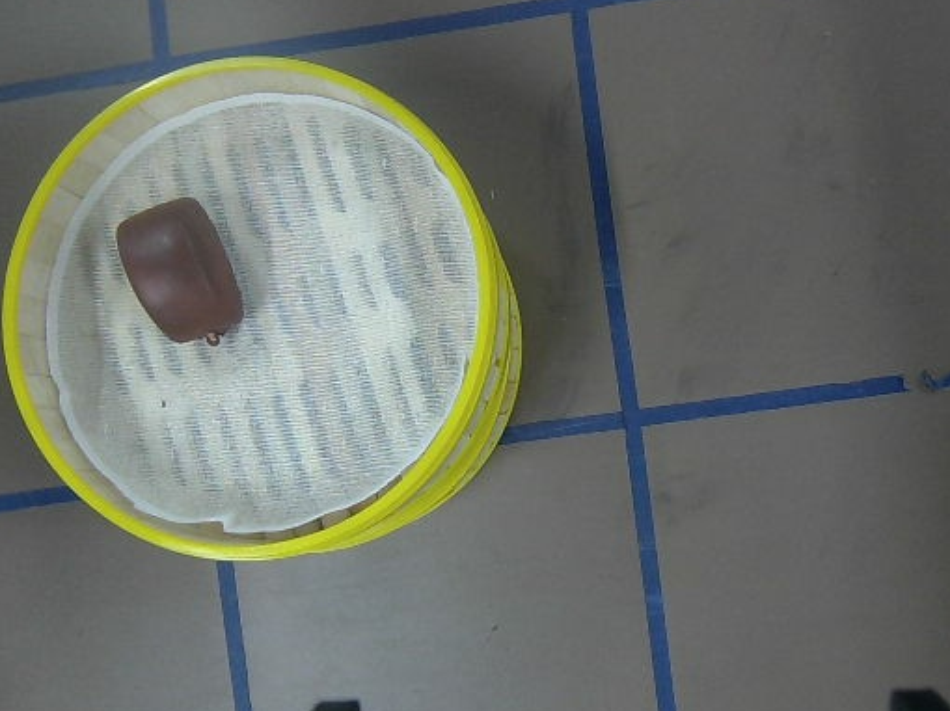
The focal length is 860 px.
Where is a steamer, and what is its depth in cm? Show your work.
Pixel: (310, 375)
Edges: (15, 399), (489, 227)
Span in pixels = sqrt((489 - 15)^2 + (399 - 227)^2) = 504 px
Physical span ≈ 23.0 cm
Distance = focal length * physical span / span in pixels = 860 * 23.0 / 504 = 39.2 cm
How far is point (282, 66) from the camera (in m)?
0.379
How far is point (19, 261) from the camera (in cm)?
39.3
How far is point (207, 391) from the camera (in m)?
0.407
